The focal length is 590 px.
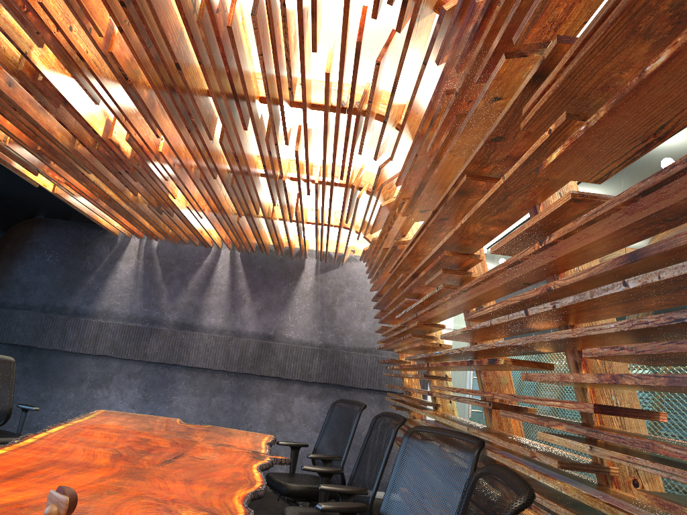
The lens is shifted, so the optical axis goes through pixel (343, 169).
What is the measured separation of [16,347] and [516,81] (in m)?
8.17

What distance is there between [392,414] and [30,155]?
12.8 ft

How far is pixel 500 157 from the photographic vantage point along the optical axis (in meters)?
2.43

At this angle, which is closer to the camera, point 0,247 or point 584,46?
point 584,46

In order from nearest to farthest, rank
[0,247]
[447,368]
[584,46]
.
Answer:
[584,46]
[447,368]
[0,247]

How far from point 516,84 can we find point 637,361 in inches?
41.0

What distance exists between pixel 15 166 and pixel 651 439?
5760 mm

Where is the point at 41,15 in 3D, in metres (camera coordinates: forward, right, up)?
(2.92, -1.50, 0.76)

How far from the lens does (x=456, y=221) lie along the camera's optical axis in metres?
3.25

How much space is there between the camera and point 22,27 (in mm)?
3031

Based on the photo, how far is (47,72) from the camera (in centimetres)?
358

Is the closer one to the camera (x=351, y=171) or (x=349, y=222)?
(x=351, y=171)

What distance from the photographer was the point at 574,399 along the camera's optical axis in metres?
4.11

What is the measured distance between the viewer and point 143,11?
9.10ft

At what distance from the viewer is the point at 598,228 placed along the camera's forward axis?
62.1 inches

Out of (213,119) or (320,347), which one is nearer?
(213,119)

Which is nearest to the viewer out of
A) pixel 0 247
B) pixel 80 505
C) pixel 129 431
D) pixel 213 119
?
pixel 80 505

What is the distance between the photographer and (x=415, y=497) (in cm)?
291

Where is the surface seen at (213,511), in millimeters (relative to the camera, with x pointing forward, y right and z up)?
(2507, -553, -1458)

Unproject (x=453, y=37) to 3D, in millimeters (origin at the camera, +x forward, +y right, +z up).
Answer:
(2441, 455, 548)

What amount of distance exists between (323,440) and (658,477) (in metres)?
3.71

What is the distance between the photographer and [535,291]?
1923mm

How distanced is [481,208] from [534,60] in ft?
2.29
